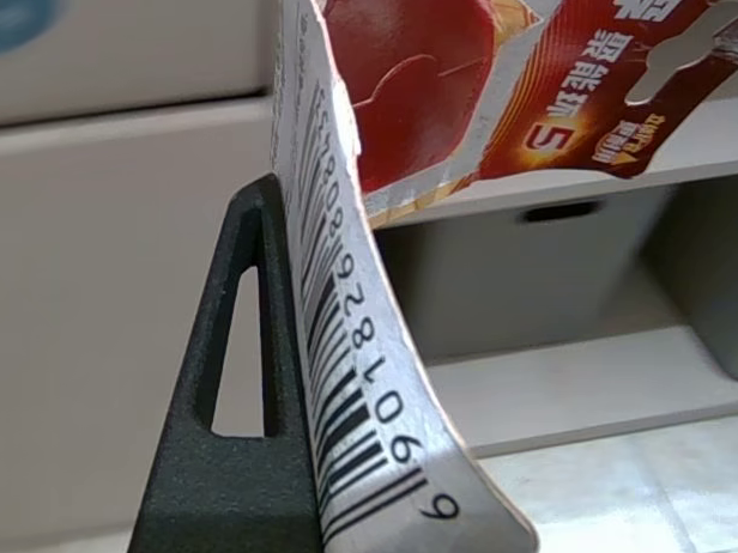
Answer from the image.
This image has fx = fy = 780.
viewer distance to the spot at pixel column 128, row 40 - 0.398 m
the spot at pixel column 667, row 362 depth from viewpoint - 1.030 m
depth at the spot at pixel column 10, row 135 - 0.412 m
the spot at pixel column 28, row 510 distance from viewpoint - 0.761 m
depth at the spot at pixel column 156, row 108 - 0.445 m
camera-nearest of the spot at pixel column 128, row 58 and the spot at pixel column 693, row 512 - the spot at pixel column 128, row 58
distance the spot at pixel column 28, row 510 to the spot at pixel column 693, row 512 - 0.712 m
